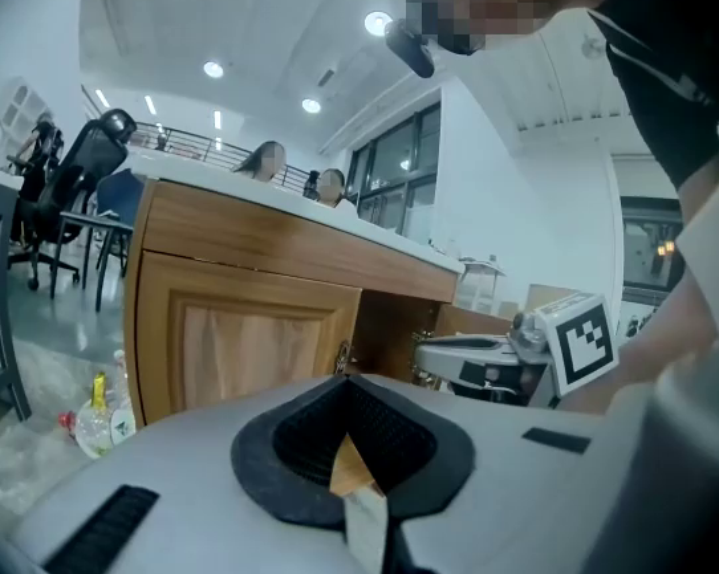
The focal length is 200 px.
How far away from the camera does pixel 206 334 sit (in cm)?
18.5

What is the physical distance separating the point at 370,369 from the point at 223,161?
652.5cm

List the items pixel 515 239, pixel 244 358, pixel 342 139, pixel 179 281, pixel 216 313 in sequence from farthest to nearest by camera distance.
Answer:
1. pixel 342 139
2. pixel 515 239
3. pixel 244 358
4. pixel 216 313
5. pixel 179 281

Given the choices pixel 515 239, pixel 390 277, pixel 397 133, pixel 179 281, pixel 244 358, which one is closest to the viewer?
pixel 179 281

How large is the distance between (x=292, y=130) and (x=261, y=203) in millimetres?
7282

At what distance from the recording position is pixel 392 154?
13.996ft

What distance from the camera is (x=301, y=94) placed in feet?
12.733

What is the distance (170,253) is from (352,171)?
6.308 m

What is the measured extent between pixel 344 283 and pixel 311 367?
13.1 centimetres

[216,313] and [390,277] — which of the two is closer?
[216,313]

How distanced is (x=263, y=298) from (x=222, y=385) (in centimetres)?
12.3

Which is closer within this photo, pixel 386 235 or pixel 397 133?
pixel 386 235

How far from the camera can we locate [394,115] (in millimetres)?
3770

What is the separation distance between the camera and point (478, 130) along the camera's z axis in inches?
89.73

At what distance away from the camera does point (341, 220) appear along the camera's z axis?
25.7 cm

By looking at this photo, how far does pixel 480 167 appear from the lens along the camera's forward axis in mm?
2297

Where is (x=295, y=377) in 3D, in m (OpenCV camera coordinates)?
(-0.088, 0.127, 0.258)

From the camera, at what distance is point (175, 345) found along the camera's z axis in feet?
0.534

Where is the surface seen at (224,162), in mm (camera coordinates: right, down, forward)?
(-3777, -3521, 4295)

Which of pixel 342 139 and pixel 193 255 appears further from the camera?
pixel 342 139

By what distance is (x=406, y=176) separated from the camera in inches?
144.24

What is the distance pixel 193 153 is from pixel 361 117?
473.5 centimetres

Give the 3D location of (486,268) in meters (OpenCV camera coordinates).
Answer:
(1.183, -0.160, 1.705)
